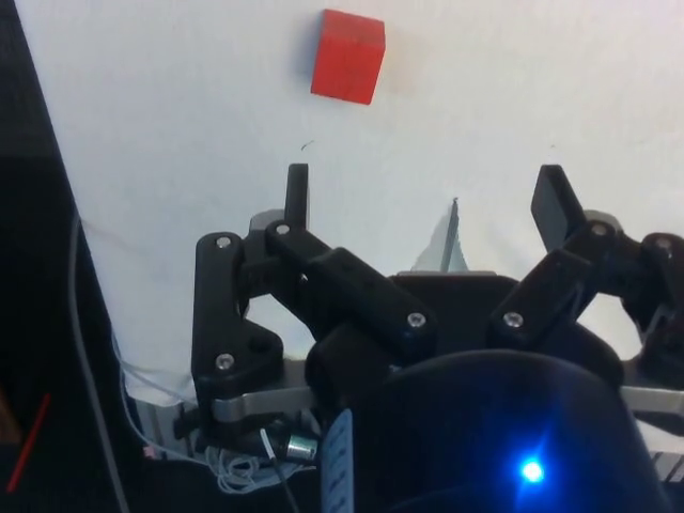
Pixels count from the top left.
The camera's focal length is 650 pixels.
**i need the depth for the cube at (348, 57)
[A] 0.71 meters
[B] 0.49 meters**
B

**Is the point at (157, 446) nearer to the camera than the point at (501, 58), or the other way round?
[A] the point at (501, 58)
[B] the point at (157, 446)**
A

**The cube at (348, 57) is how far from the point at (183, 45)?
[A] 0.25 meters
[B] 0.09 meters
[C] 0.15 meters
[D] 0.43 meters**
C

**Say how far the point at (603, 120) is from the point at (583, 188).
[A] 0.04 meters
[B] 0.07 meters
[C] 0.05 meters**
B

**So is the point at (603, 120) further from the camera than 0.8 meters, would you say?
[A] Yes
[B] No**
B

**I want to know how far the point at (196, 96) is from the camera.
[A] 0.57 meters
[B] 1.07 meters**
A

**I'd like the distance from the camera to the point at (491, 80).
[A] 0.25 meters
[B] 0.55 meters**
B

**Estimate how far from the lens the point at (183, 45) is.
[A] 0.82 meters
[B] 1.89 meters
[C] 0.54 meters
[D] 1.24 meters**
C

